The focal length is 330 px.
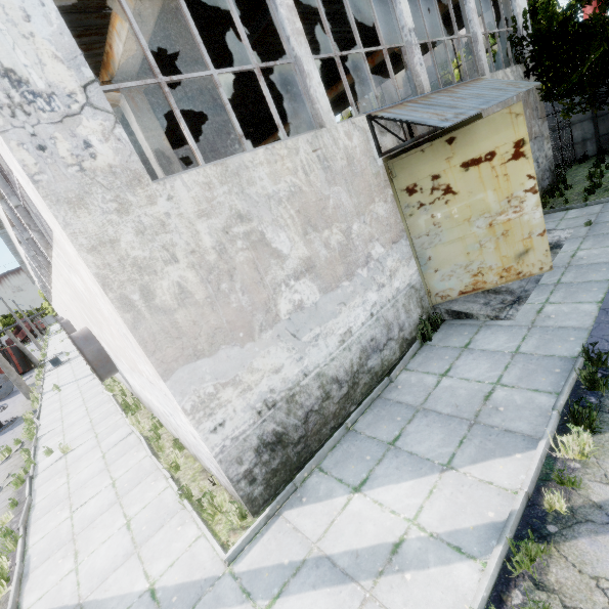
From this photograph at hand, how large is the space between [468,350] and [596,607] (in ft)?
15.2

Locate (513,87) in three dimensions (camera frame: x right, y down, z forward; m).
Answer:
(5.71, -5.93, 9.12)

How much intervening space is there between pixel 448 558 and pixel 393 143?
8.02m

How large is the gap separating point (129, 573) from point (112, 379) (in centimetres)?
1277

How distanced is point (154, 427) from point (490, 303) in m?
10.0

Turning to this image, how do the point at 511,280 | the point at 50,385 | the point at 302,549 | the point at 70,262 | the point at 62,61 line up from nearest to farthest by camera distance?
the point at 62,61 < the point at 302,549 < the point at 70,262 < the point at 511,280 < the point at 50,385

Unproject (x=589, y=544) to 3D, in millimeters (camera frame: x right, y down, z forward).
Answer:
(3004, 2532, 3439)

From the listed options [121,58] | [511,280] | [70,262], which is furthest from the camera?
[511,280]

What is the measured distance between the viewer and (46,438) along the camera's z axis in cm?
1321

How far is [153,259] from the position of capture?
181 inches

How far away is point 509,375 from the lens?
605cm

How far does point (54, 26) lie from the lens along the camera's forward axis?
13.0ft

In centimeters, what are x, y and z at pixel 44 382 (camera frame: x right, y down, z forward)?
(-1968, 590, 2452)

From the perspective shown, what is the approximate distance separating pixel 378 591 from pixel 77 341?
36.8 ft

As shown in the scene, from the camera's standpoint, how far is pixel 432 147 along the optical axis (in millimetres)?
7452

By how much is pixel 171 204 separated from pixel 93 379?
1856 centimetres

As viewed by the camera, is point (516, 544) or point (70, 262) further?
point (70, 262)

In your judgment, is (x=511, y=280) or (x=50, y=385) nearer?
(x=511, y=280)

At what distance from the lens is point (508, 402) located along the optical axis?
550 cm

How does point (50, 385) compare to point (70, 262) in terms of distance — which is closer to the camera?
point (70, 262)

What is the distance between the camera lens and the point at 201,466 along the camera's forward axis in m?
7.36

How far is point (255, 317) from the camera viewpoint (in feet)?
18.3

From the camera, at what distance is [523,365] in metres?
6.11
